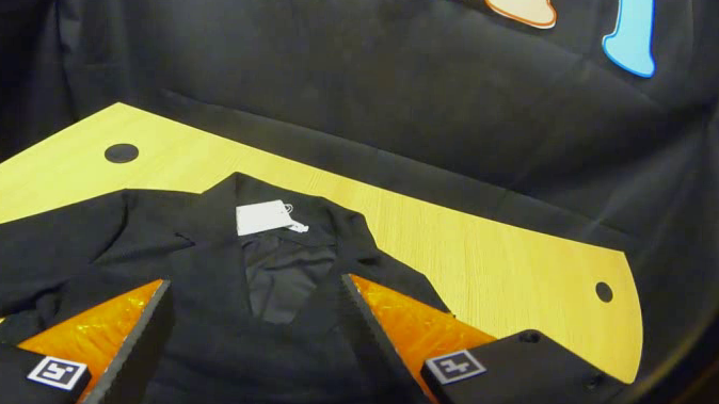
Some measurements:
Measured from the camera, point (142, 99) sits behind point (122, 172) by 0.32 meters.
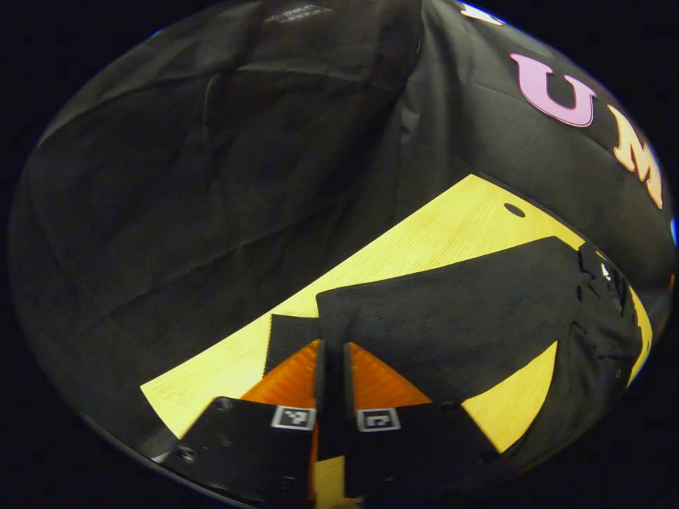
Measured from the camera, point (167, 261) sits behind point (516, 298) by 0.14 meters.
